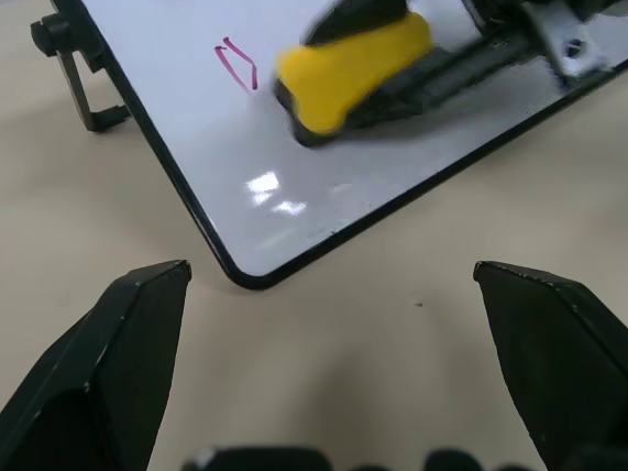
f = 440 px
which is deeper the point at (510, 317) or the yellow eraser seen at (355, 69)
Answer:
the yellow eraser seen at (355, 69)
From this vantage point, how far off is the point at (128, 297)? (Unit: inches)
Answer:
around 2.8 in
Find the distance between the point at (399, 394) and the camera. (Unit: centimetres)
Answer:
around 13.1 cm
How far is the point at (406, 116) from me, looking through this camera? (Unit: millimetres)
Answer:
around 166 mm
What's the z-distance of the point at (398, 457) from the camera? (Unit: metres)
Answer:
around 0.118 m
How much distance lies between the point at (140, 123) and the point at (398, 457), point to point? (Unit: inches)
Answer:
around 5.6 in
